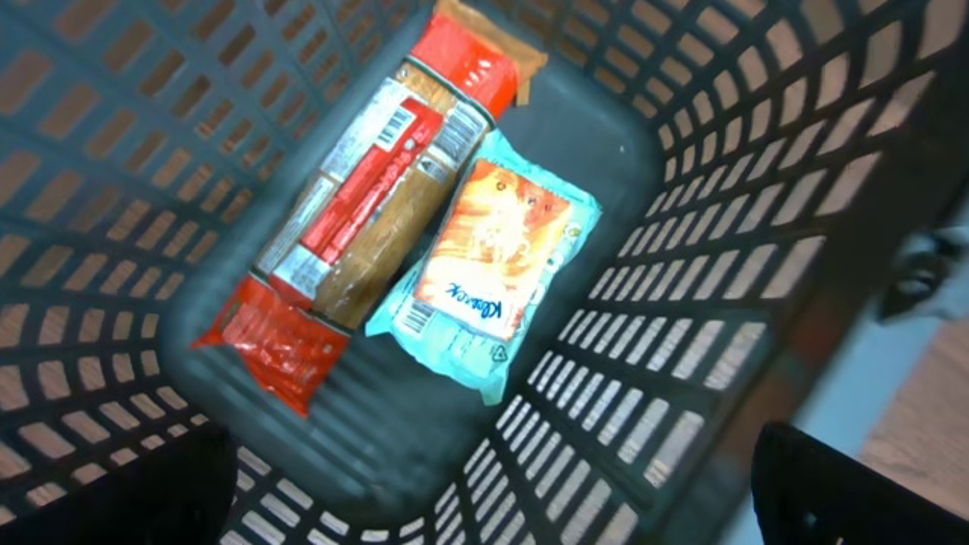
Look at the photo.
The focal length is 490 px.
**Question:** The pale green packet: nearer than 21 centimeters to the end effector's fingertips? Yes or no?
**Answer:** Yes.

